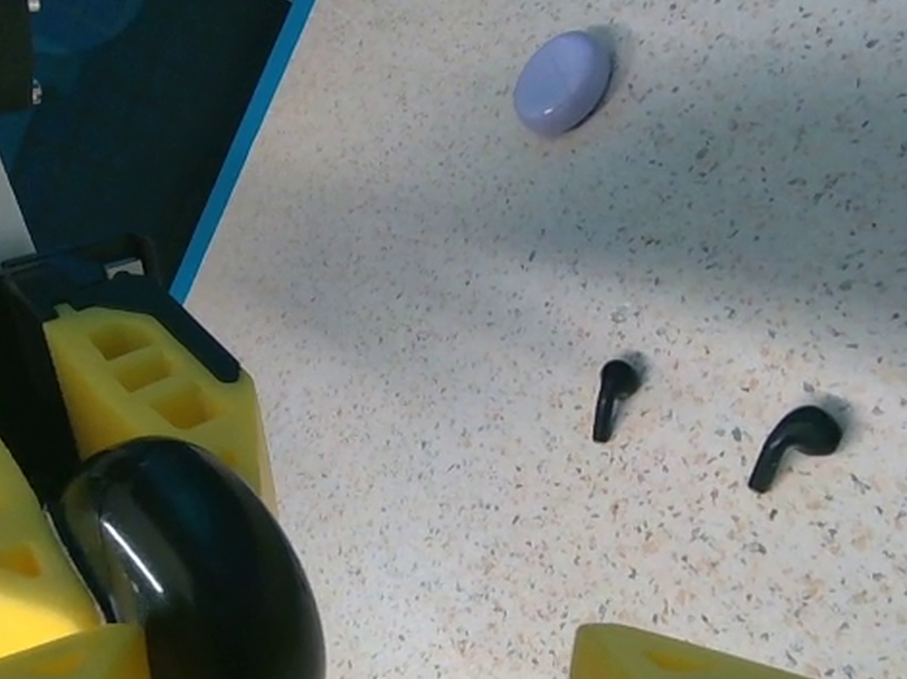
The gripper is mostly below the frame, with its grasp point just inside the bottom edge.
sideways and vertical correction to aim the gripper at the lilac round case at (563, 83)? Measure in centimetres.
right: 9.6; up: 4.2
